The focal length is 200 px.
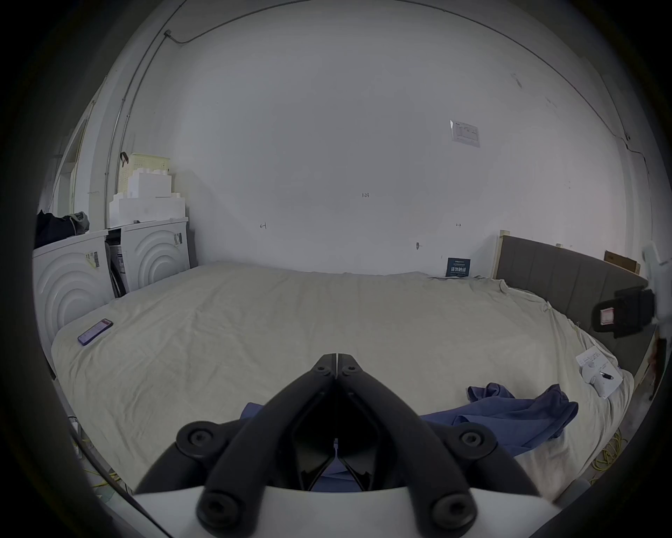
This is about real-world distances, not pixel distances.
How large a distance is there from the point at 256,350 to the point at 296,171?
1051 millimetres

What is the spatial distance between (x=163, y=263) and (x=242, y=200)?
2.206 feet

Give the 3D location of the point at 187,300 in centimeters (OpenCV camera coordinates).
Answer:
(-59.1, 12.2, 63.3)

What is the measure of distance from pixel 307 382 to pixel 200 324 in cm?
59.6

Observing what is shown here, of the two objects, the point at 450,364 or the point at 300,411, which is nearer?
the point at 300,411

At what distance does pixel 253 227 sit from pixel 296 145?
605 mm

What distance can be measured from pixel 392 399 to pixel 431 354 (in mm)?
458

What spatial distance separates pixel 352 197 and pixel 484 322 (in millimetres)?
940

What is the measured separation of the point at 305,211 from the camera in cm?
117.1

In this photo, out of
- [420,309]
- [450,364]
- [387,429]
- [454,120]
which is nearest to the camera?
[387,429]

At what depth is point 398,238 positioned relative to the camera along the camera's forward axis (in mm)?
1157

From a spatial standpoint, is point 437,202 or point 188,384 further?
point 437,202

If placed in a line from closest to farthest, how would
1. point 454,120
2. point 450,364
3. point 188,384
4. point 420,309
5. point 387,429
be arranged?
point 387,429 < point 188,384 < point 450,364 < point 420,309 < point 454,120

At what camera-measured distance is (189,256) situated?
1.328 meters

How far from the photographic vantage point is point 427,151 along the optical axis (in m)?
1.001

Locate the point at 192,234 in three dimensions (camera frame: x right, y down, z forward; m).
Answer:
(-1.143, -0.282, 1.286)

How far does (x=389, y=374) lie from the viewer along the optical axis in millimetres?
381

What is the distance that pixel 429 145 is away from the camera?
98.7cm

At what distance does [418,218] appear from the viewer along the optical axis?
1115 mm

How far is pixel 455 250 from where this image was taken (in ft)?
3.717

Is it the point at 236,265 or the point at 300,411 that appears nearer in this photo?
the point at 300,411

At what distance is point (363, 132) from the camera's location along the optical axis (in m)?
1.011

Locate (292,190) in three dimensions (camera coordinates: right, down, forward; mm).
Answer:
(-274, -489, 1146)
